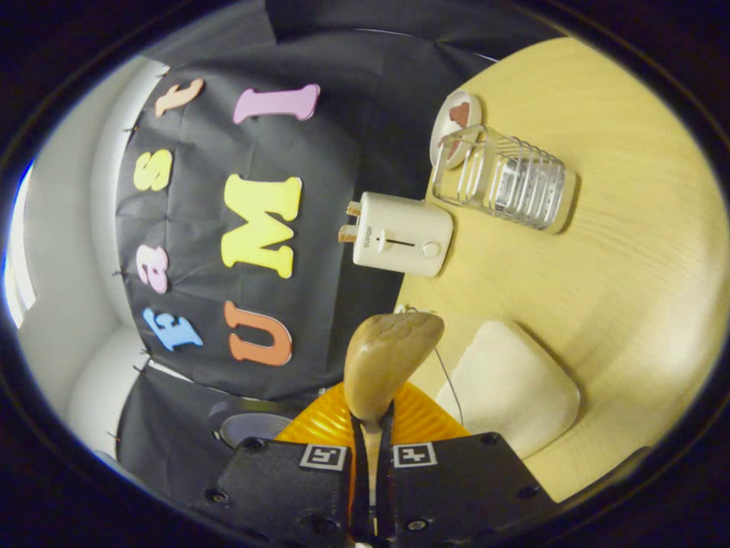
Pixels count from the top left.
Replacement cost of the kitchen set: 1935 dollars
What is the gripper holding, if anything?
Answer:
The gripper is holding a wooden utensil that looks like a spoon.
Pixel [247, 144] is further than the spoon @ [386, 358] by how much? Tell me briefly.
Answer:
Just about 56.5 centimetres.
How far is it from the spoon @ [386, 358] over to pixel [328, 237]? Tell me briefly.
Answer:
About 70.5 centimetres.
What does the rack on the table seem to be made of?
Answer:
The rack seems to be made of shiny metal wire.
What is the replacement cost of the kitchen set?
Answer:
The replacement cost of the kitchen set is 1935 dollars.
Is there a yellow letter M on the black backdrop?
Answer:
Yes, there is.
